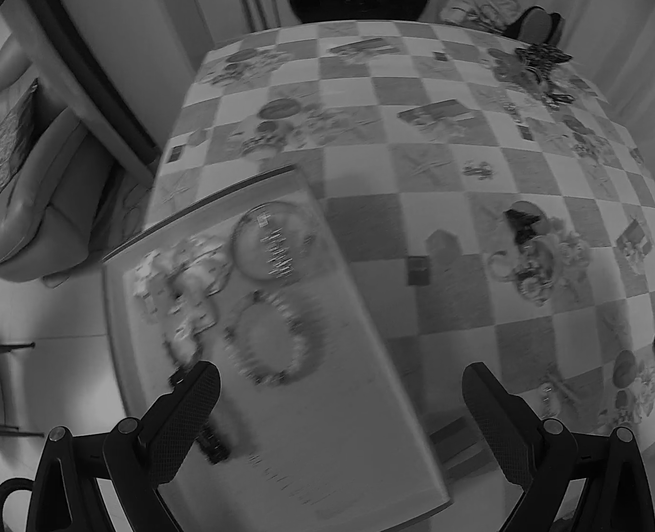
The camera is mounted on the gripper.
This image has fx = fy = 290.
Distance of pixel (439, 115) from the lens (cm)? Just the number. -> 29.2
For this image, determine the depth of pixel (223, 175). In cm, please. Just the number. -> 28.4
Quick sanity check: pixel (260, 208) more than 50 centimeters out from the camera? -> No
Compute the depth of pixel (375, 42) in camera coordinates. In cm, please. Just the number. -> 35.2
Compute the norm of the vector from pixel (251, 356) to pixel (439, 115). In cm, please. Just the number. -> 32.1
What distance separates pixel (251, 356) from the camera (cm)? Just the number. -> 21.3
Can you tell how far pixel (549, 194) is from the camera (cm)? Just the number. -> 24.8
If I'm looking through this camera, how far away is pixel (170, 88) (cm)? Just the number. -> 71.4
